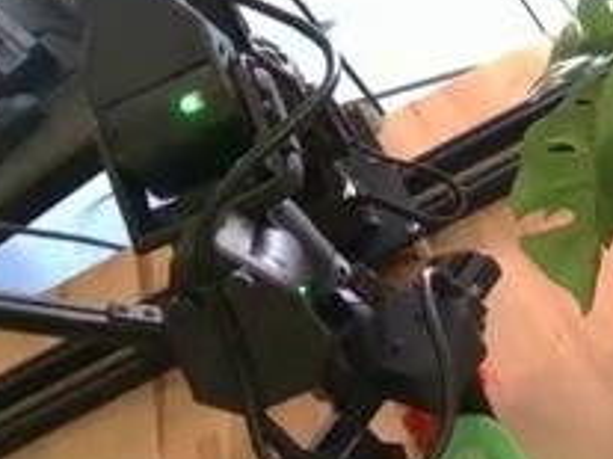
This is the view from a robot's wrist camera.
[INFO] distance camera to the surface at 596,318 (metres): 0.585
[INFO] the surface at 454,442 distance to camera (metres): 0.524
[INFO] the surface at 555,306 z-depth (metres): 0.608
